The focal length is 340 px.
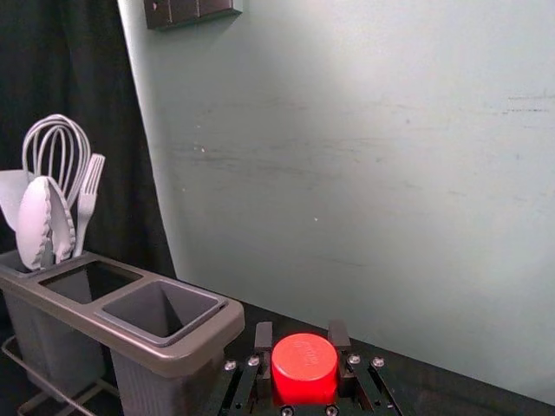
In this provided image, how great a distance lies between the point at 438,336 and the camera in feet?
2.242

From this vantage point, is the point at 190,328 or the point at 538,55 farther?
the point at 538,55

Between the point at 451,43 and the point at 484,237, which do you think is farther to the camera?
the point at 484,237

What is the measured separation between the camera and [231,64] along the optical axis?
76.7 centimetres

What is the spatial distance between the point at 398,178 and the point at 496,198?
0.163 m

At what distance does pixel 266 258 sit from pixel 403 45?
0.555m

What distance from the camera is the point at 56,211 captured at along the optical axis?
24.3cm

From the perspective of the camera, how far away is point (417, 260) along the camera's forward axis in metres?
0.664

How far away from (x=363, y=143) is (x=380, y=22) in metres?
0.209

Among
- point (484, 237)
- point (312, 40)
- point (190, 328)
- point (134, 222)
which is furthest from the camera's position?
point (134, 222)

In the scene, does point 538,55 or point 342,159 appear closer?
point 538,55

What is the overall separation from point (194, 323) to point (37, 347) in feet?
0.597

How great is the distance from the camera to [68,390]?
286 mm

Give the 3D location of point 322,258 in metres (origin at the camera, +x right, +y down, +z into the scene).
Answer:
(0.103, 0.114, 0.779)

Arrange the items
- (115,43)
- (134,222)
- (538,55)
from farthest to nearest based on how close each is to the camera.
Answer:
(134,222) → (115,43) → (538,55)

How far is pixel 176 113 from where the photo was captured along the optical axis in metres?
0.901

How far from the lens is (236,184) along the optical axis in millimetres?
857

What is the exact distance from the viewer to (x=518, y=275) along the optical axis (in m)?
0.578

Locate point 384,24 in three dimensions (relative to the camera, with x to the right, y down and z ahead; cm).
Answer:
(18.5, -31.7, 58.2)

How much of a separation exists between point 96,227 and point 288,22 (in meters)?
0.711

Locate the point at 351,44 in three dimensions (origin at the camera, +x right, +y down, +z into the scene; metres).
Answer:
(0.137, -0.301, 0.620)

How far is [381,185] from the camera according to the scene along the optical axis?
2.174ft

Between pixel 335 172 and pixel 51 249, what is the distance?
21.26 inches
